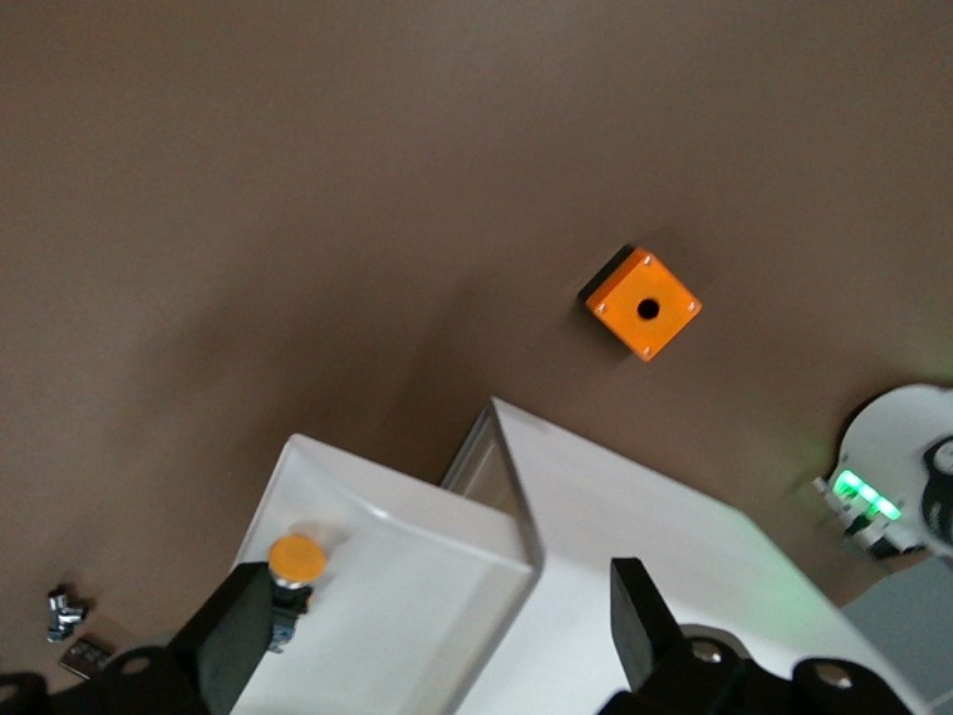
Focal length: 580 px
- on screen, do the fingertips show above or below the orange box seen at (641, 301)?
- The fingertips appear below the orange box seen at (641, 301) in the camera image.
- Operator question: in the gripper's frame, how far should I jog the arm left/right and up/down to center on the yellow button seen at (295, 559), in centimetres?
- The gripper should go 9.7cm left and 7.9cm down.
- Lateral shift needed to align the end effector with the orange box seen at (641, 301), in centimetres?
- For the orange box seen at (641, 301): 16.9cm right.
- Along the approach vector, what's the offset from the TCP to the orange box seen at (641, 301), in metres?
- 0.397m ahead.
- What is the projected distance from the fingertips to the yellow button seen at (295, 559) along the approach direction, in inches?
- I'd say 6.7in.
